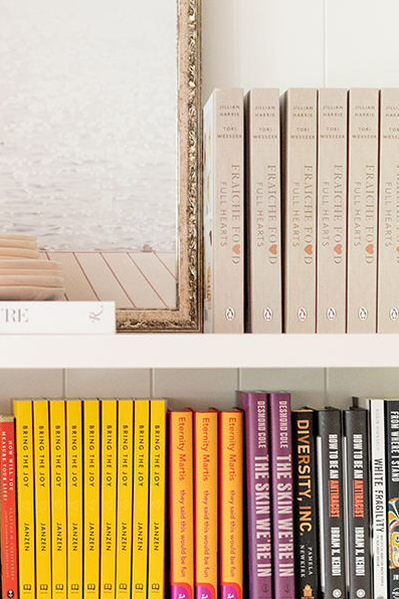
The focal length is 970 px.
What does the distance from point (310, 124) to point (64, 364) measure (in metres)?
0.43

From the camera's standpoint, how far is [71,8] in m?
1.31

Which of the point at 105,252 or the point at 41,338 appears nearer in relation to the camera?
the point at 41,338

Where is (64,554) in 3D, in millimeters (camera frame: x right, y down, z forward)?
(-163, 308, 1168)

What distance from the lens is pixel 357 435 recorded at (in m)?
1.21

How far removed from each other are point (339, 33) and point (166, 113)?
269 mm

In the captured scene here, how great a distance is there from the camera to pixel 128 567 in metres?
1.17

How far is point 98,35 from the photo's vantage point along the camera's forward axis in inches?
51.7

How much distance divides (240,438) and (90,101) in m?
0.50

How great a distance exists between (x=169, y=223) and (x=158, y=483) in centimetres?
36

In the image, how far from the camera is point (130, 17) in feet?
4.31

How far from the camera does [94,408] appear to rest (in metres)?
1.18

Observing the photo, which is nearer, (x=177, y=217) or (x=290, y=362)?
(x=290, y=362)

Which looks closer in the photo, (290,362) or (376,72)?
(290,362)

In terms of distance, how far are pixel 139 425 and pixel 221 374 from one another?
20 cm

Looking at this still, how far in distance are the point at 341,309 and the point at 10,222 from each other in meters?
0.46

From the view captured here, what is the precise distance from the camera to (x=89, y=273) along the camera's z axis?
4.28 ft

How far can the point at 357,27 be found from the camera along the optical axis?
1364 millimetres

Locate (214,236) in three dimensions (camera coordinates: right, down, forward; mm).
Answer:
(18, -77, 1195)

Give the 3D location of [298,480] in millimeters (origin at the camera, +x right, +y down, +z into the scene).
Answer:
(120, 220, 1196)

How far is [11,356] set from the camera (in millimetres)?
1003
